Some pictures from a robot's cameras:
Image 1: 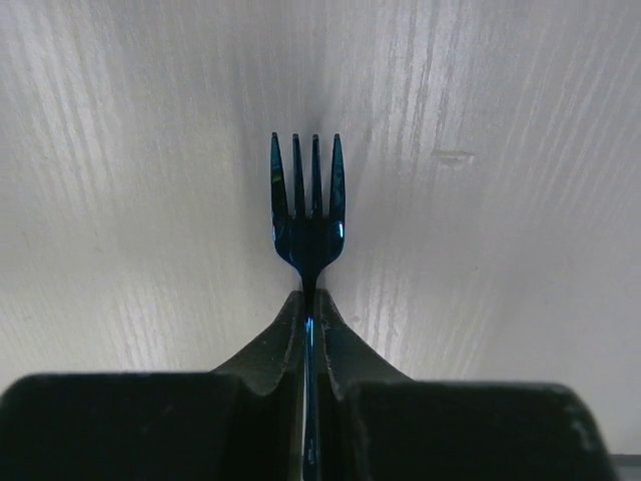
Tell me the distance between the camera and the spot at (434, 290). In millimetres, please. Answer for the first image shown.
153 mm
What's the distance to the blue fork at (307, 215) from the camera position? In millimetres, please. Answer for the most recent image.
132 mm
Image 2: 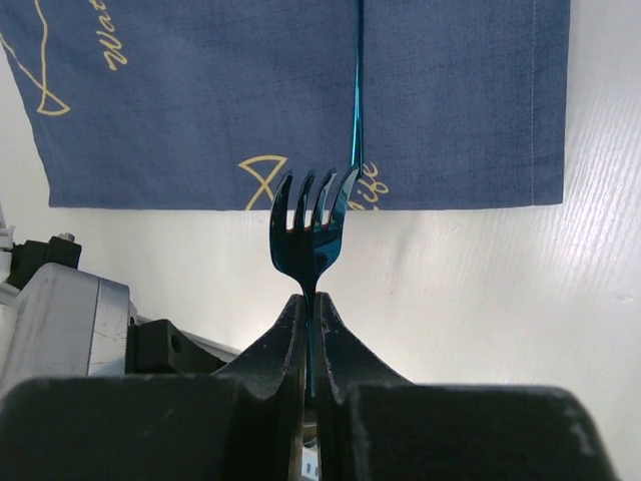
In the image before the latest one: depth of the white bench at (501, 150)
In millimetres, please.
123 mm
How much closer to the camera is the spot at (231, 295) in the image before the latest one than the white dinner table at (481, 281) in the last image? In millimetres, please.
180 mm
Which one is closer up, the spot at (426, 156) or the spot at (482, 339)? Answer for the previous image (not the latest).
the spot at (426, 156)
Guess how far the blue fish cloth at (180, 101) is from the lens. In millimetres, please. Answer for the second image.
370 mm
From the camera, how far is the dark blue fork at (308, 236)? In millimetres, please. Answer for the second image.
137 mm
